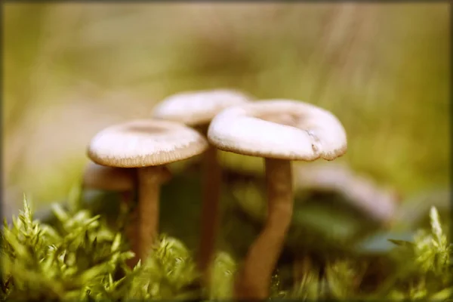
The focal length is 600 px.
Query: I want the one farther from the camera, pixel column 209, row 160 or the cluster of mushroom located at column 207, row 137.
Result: Pixel column 209, row 160
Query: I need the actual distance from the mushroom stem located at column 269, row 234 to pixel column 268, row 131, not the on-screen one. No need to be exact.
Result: Around 3 centimetres
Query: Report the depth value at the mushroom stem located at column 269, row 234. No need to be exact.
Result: Around 15 centimetres
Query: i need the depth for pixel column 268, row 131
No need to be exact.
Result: Around 14 centimetres
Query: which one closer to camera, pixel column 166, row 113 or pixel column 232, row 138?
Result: Pixel column 232, row 138
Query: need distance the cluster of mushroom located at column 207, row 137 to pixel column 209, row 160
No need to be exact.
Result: Around 4 centimetres
